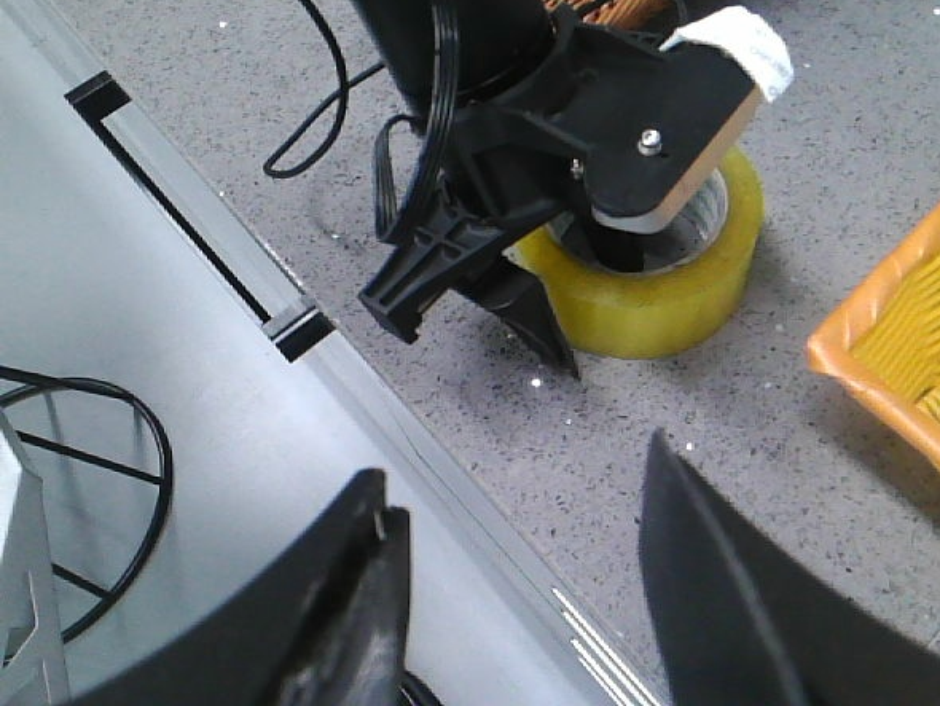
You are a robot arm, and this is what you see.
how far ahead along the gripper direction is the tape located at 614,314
209mm
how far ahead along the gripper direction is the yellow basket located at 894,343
170mm
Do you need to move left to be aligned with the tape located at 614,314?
no
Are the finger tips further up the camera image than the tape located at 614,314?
no
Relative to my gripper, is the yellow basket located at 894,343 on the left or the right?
right
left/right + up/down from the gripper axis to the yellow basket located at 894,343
right: 139mm, then down: 44mm
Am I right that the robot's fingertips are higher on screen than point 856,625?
yes
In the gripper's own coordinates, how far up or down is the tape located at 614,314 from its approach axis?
down: 48mm
